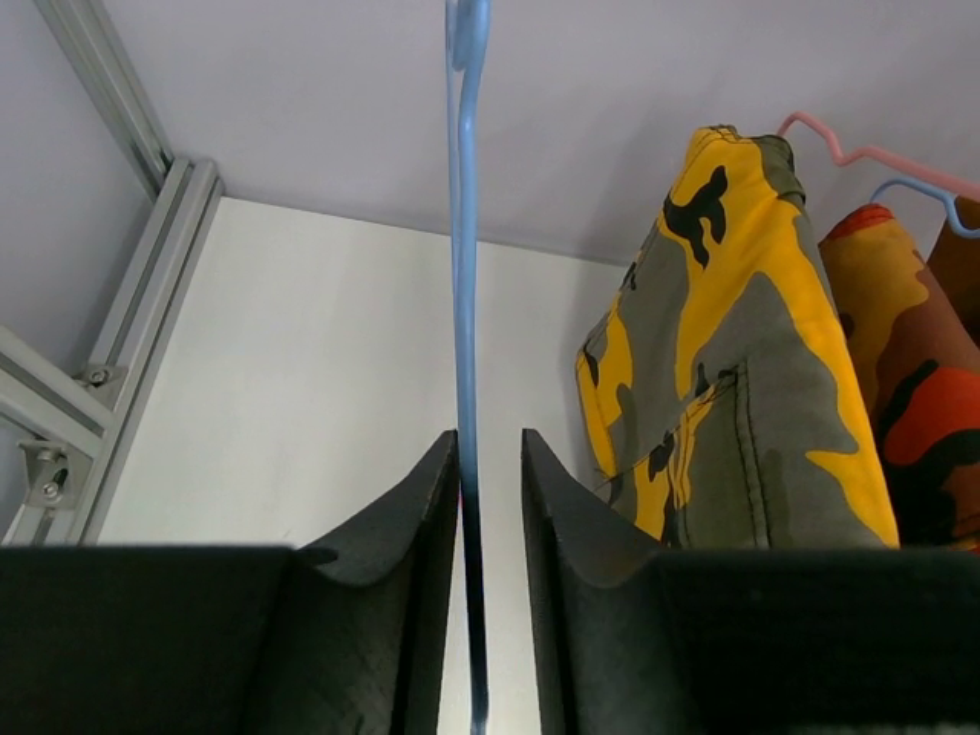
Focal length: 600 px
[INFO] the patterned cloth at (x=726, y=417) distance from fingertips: 179mm.
